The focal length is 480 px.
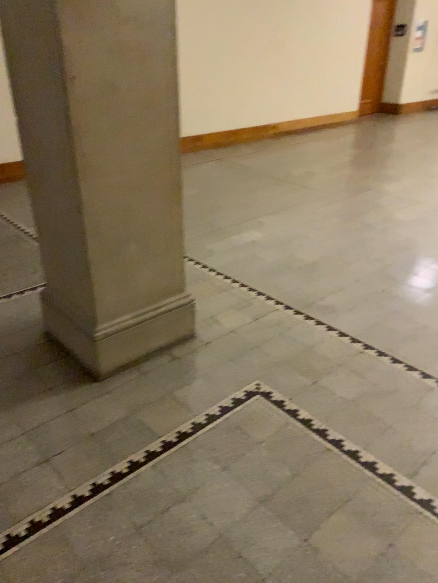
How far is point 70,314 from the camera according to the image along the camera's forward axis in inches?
99.6

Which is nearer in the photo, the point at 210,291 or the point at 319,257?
the point at 210,291

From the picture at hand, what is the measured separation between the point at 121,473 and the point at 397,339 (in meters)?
1.65

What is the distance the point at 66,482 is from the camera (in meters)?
1.80

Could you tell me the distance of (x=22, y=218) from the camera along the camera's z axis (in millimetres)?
4328

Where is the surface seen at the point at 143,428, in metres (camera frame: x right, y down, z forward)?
(-0.32, 0.61, 2.06)

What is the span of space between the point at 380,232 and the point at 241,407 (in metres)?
2.54

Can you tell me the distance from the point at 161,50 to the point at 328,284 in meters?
1.88

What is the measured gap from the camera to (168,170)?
2.20m

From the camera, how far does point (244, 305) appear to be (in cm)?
300

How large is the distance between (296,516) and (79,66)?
5.90ft

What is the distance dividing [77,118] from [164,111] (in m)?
0.38

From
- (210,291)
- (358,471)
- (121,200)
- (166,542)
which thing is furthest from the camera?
(210,291)

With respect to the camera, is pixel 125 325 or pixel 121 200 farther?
pixel 125 325

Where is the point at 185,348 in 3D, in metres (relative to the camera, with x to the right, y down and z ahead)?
(-0.18, 0.34, 2.59)

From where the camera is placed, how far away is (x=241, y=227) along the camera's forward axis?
13.7ft

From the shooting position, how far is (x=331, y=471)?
185 centimetres

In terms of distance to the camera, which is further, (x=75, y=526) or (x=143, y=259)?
(x=143, y=259)

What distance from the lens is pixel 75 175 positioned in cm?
206

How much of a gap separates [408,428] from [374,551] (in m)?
0.63

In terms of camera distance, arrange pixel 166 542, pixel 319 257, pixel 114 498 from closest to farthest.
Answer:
pixel 166 542 → pixel 114 498 → pixel 319 257

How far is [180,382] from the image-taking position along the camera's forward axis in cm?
234

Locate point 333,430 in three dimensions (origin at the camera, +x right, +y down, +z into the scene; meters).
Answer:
(0.49, 0.62, 2.05)
